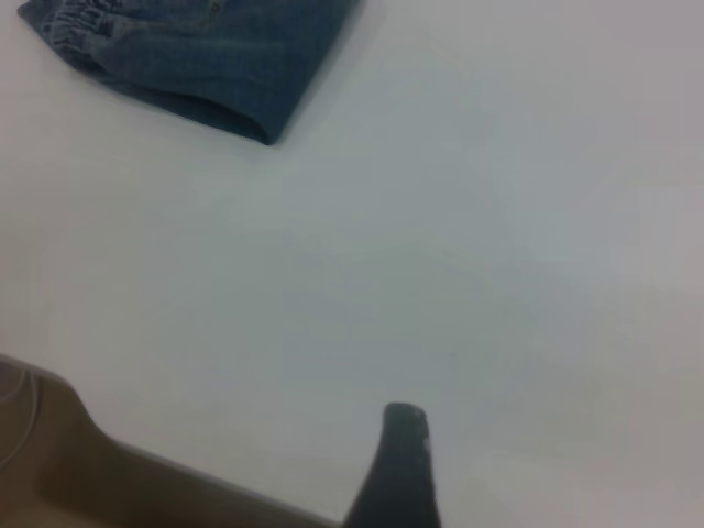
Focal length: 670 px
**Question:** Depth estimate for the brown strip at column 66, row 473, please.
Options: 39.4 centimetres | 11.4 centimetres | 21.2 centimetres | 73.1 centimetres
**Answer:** 39.4 centimetres

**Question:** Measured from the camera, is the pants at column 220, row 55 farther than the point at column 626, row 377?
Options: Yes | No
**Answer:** Yes

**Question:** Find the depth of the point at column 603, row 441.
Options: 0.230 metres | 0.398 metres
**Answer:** 0.398 metres

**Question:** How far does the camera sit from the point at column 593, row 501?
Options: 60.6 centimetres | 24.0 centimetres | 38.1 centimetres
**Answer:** 38.1 centimetres

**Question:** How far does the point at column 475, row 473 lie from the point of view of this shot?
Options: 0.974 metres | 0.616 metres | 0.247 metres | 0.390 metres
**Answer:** 0.390 metres

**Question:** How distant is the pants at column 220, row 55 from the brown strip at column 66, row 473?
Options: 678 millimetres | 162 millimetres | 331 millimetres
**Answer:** 331 millimetres

